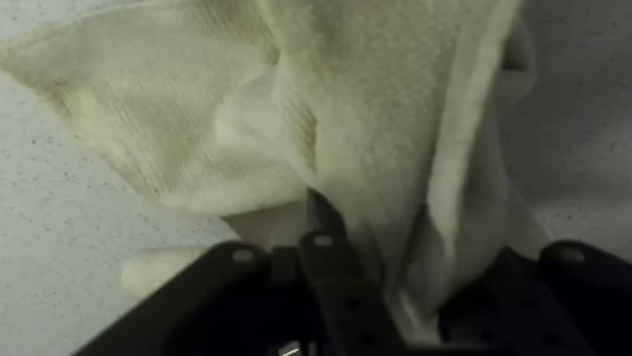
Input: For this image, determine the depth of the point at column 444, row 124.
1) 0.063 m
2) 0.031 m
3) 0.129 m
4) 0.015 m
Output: 3
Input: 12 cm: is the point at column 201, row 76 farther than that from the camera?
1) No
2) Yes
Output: 2
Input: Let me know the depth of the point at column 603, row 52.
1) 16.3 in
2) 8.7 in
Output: 2
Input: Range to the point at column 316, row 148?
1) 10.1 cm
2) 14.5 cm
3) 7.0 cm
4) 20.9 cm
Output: 2
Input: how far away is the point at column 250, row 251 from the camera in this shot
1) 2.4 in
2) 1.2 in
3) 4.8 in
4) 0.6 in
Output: 3
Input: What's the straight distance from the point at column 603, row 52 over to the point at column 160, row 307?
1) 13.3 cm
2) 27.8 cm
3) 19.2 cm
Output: 3
